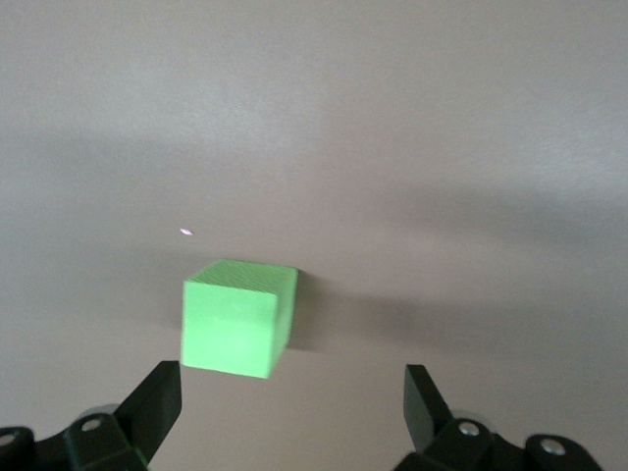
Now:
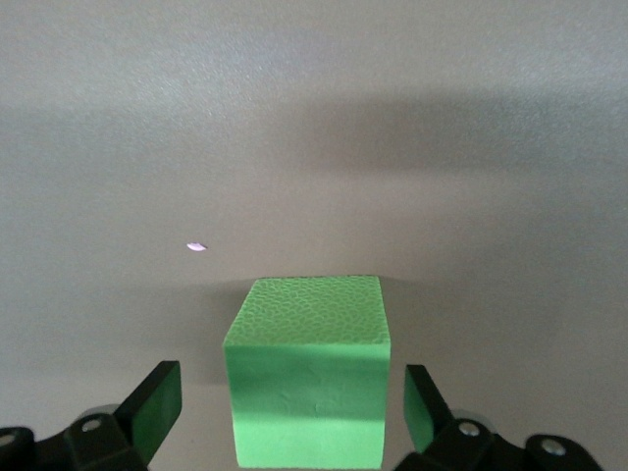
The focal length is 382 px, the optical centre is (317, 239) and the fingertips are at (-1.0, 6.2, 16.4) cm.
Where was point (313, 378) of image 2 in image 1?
[233, 310]
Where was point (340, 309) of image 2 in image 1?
[261, 278]
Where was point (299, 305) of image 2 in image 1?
[239, 273]
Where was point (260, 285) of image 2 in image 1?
[220, 261]
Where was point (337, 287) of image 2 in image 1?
[267, 270]
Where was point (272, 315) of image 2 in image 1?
[219, 274]
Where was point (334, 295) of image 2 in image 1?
[263, 273]
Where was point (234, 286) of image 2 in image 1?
[206, 260]
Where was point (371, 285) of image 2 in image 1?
[289, 271]
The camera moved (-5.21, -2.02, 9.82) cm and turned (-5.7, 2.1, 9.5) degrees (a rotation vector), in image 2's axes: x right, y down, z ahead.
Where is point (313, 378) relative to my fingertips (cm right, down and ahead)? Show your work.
In image 1: (233, 310)
Lens distortion: small
With the camera's turn undone = (233, 310) rotated by (5.7, -2.1, -9.5) degrees = (229, 286)
Parallax in y = 286 - 378 = -92 px
Pixels from centre = 286 - 239 = 47 px
Depth = (focal length * move down - pixels from centre * move ahead) / parallax = (382 * (-2.02) - 47 * 9.82) / (-92) = (-771.64 - 461.54) / (-92) = -1233.18 / (-92) = 13.4 cm
Right of the camera = (x - centre x) * depth / focal length = (313 - 317) * 13.4 / 382 = -0.1 cm
Down from the camera = (y - centre y) * depth / focal length = (378 - 239) * 13.4 / 382 = 4.9 cm
Offset = (right, down, depth) - fingertips = (-0.1, 4.9, 13.4) - (-1.0, 6.2, 16.4) = (0.9, -1.3, -3.0) cm
Between the fingers? maybe
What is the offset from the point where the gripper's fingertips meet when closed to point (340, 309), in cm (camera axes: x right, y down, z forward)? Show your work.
In image 1: (261, 278)
Lens distortion: small
With the camera's turn undone = (261, 278) rotated by (5.7, -2.1, -9.5) degrees = (251, 250)
Parallax in x = 251 - 340 = -89 px
Pixels from centre = 251 - 317 = -66 px
Depth = (focal length * move right - pixels from centre * move ahead) / parallax = (382 * (-5.21) - (-66) * 9.82) / (-89) = (-1990.22 - (-648.12)) / (-89) = -1342.1 / (-89) = 15.1 cm
Right of the camera = (x - centre x) * depth / focal length = (340 - 317) * 15.1 / 382 = 0.9 cm
Down from the camera = (y - centre y) * depth / focal length = (309 - 239) * 15.1 / 382 = 2.8 cm
Offset = (right, down, depth) - fingertips = (0.9, 2.8, 15.1) - (-1.0, 6.2, 16.4) = (1.9, -3.4, -1.3) cm
Between the fingers? no
